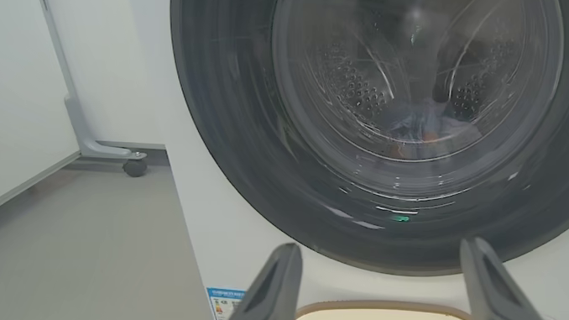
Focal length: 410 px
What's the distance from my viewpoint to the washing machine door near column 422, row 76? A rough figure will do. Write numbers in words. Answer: Forty-five centimetres
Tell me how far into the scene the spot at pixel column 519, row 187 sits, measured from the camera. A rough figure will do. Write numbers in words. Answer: Forty centimetres
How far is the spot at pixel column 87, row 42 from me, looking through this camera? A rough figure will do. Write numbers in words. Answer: One hundred thirty centimetres
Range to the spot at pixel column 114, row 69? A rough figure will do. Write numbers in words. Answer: One hundred thirty-one centimetres
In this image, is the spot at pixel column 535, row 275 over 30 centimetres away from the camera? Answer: Yes
